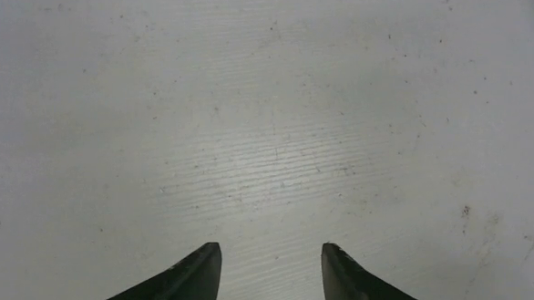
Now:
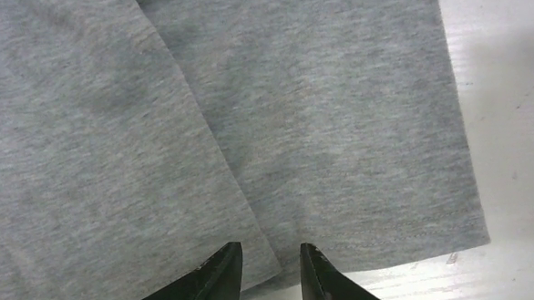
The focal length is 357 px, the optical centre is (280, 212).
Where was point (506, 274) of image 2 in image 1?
out of view
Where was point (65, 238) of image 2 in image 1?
out of view
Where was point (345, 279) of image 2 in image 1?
on the gripper
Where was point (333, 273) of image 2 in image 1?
on the gripper
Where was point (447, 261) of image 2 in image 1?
out of view
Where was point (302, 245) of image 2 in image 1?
on the gripper
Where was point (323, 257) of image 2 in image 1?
on the gripper
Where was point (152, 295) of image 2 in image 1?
on the gripper
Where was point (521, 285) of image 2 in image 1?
out of view
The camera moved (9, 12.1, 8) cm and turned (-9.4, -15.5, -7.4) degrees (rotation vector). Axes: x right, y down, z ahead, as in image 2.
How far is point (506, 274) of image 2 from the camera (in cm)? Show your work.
Same point in image 1: out of view, so can't triangulate
Depth by eye ≈ 17.5 cm
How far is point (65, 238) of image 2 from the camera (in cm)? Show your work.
Same point in image 1: out of view, so can't triangulate
Depth by eye ≈ 16.7 cm
